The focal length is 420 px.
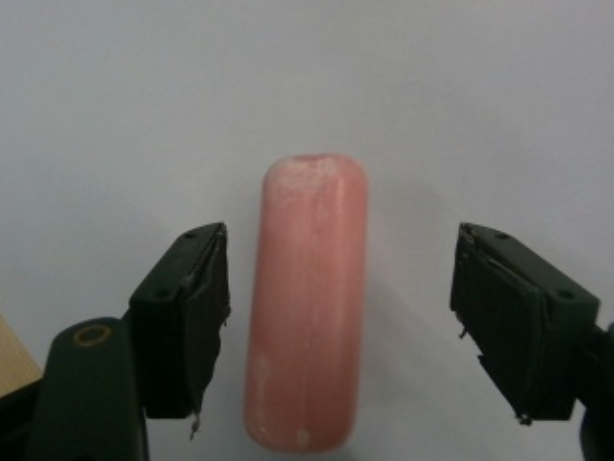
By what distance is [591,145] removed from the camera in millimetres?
167

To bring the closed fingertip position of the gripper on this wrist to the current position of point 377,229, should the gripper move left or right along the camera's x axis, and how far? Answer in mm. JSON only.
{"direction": "right", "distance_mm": 19}

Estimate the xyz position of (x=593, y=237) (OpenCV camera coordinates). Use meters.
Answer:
(0.110, 0.003, 0.160)

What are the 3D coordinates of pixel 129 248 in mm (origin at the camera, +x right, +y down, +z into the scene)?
(-71, 7, 167)

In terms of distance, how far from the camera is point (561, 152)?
167 mm

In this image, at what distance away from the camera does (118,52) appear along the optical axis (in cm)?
18.5

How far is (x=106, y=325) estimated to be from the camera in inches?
2.65

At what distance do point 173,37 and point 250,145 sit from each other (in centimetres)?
6.3

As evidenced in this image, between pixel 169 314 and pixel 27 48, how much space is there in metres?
0.186

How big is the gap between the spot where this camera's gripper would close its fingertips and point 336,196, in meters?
0.016

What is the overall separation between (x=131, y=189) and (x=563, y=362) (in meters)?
0.159

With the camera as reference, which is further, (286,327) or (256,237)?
(256,237)

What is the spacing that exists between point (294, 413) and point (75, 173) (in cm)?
13.7

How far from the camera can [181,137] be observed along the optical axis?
176 mm

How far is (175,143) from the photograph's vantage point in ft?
0.575

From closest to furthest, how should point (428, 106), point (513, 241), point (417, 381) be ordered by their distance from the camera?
point (513, 241)
point (417, 381)
point (428, 106)

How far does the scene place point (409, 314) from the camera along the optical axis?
157mm

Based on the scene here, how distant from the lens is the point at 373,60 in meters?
0.178

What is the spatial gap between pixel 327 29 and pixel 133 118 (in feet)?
0.303

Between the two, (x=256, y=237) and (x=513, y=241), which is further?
(x=256, y=237)

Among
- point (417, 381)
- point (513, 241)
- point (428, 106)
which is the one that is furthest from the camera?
point (428, 106)

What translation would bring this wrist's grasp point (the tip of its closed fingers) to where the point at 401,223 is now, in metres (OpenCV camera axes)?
(0.029, -0.009, 0.052)

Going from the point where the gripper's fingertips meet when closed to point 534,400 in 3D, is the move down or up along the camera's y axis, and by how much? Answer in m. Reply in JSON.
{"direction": "down", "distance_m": 0.023}

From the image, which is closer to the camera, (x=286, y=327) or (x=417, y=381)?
(x=286, y=327)

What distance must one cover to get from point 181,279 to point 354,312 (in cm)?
5.2

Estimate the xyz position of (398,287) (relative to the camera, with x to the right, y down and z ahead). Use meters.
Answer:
(0.035, 0.022, 0.159)

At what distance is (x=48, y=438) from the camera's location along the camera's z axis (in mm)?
48
